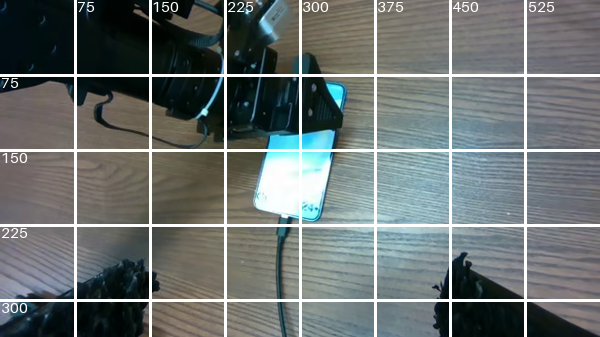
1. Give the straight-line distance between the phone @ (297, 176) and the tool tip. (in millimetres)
251 millimetres from the fingertips.
